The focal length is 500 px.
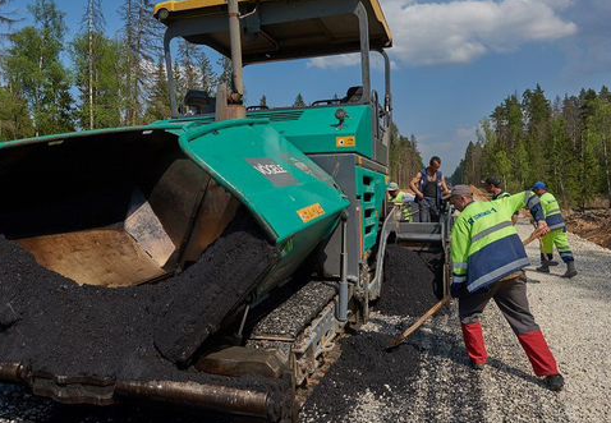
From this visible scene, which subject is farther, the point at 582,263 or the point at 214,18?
the point at 582,263

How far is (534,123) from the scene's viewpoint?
62123mm

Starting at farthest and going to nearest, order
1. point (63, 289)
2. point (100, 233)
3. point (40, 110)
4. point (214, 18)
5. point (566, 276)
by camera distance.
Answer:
point (40, 110)
point (566, 276)
point (214, 18)
point (100, 233)
point (63, 289)

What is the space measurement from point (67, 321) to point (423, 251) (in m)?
4.39

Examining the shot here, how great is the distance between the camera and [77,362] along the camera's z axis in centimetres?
224

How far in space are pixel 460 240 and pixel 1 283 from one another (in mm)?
3218

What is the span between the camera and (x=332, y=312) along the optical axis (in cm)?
334

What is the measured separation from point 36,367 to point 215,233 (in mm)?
1318

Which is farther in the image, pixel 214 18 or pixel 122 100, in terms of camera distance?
pixel 122 100

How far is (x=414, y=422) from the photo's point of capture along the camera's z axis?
3064 mm

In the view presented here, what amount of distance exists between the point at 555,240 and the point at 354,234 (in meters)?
6.55

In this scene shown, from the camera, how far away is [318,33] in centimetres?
486

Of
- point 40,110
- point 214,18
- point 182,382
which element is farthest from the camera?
point 40,110

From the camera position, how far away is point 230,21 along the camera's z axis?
3329 millimetres

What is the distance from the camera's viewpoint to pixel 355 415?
122 inches

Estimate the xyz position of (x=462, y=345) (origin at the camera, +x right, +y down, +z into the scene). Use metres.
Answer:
(1.38, 1.19, 4.60)

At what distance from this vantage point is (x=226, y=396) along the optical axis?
6.61ft

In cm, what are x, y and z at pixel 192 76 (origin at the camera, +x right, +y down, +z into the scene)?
(-610, -730, 2642)

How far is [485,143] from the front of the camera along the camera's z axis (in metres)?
72.4

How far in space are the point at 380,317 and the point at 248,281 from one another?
3.20 m

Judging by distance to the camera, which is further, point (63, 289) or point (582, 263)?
point (582, 263)

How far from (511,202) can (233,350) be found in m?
2.88

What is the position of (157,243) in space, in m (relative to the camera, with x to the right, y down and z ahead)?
(-1.04, 0.22, 3.46)
